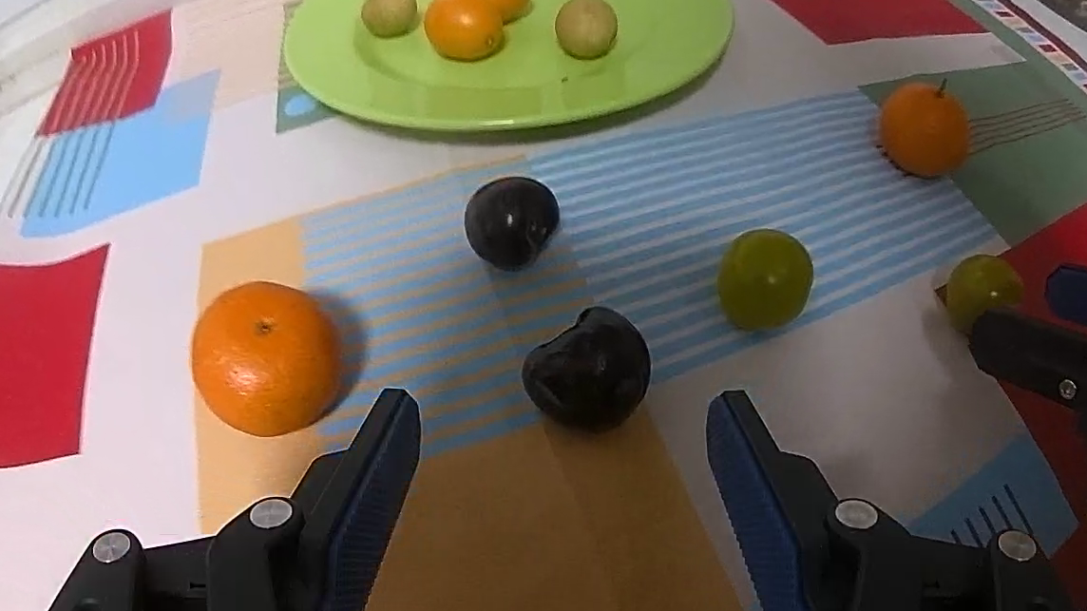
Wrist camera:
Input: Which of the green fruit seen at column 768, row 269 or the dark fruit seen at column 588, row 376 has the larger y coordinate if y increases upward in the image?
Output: The green fruit.
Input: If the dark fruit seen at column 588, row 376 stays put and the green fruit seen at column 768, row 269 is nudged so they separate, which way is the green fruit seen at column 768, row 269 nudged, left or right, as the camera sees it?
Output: Right.
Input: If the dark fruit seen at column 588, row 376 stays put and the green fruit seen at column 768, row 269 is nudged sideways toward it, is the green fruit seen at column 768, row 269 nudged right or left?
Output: Left.
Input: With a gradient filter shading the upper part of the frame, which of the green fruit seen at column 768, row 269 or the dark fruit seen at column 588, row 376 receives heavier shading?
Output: The green fruit.
